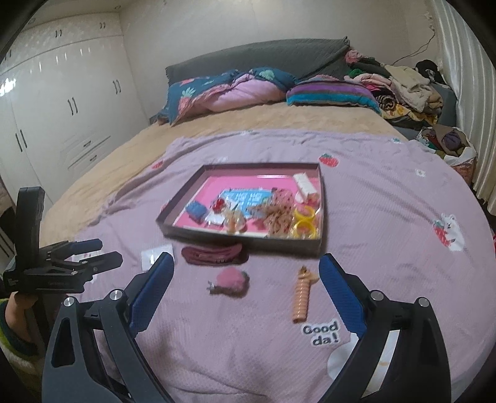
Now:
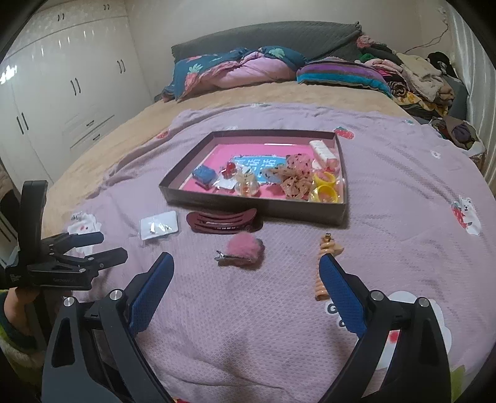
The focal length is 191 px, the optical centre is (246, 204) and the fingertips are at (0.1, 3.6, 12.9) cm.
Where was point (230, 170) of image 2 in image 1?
[219, 206]
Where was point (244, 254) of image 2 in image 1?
[231, 285]
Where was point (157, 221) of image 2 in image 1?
[156, 254]
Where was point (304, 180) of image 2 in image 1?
[285, 215]
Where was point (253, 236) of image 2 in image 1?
[239, 269]
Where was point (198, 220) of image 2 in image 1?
[192, 254]
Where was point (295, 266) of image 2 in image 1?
[275, 295]
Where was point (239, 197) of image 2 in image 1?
[227, 234]
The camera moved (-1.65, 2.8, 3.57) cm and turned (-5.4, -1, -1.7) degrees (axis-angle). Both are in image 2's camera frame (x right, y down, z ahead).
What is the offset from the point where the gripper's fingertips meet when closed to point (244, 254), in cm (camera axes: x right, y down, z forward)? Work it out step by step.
Match in image 1: (231, 285)
Lens distortion: too large to triangulate
Estimated depth ≈ 20.7 cm
Right of the camera ≈ -0.2 cm
Down from the camera ≈ 5.6 cm
From the fingertips = (right, down, depth) - fingertips = (-0.2, 5.6, 20.7) - (0.1, 3.6, 12.9) = (-0.3, 2.0, 7.8) cm
Is that point where the fingertips would close? no
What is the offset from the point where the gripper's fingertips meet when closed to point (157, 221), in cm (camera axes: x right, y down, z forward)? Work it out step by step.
Match in image 1: (156, 254)
Lens distortion: too large to triangulate
Estimated depth ≈ 28.2 cm
Right of the camera ≈ -14.2 cm
Down from the camera ≈ 2.9 cm
From the fingertips = (right, down, depth) - fingertips = (-14.2, 2.9, 28.2) - (0.1, 3.6, 12.9) = (-14.3, -0.7, 15.3) cm
Is that point where the fingertips would close? no
